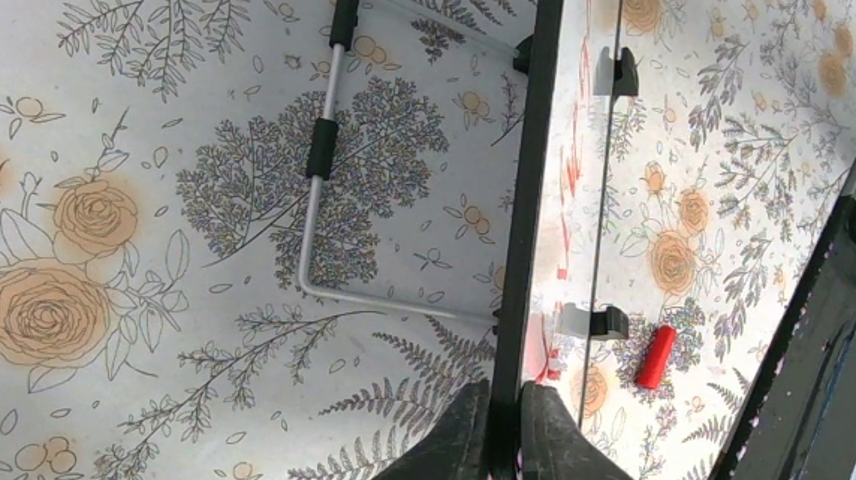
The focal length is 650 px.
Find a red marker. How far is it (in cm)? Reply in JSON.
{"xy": [648, 379], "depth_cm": 38.5}
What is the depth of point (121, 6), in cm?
25.3
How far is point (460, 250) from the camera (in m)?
0.330
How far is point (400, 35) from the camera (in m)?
0.318
